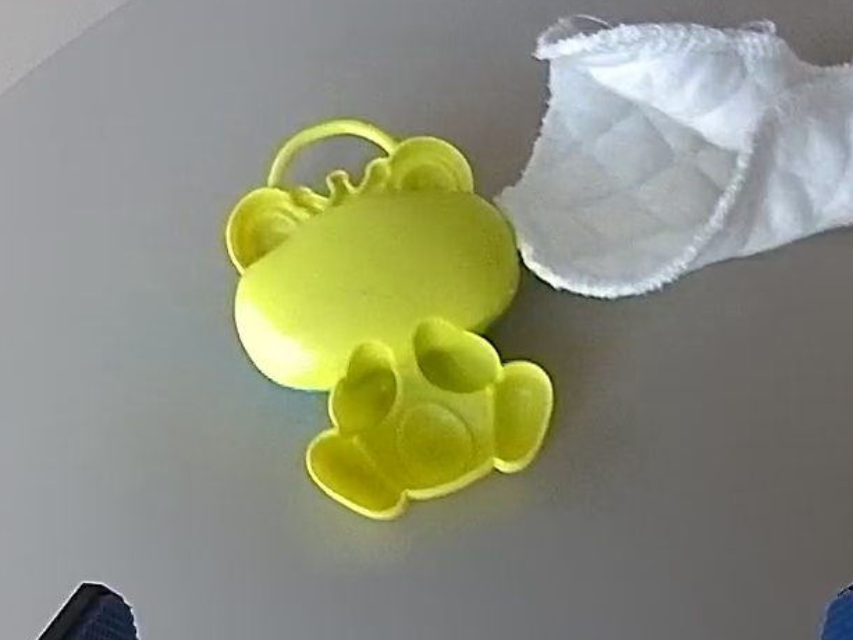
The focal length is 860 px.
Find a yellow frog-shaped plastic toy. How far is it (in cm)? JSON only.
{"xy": [376, 285], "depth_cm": 15.1}
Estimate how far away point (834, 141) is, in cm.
15.9
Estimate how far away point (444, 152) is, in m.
0.171
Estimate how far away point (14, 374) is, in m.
0.181
